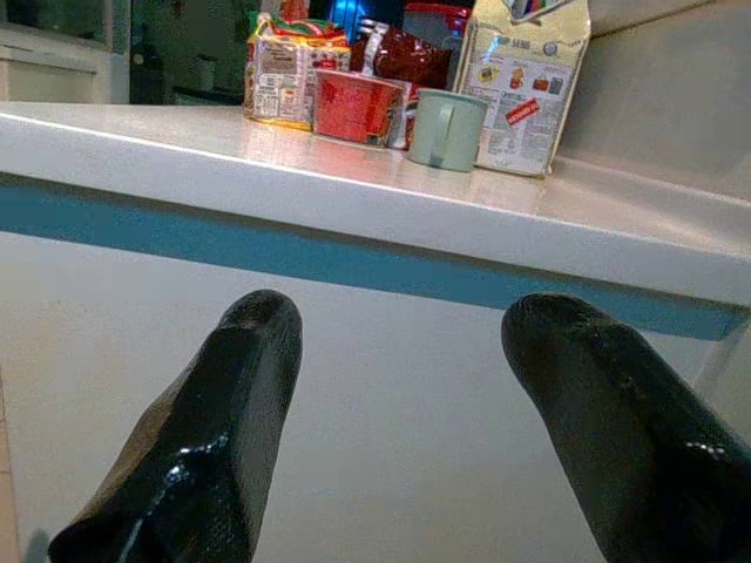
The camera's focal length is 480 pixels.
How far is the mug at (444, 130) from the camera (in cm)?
54.5
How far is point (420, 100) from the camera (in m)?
0.543
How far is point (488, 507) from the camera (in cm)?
41.8
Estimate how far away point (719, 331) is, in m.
0.361
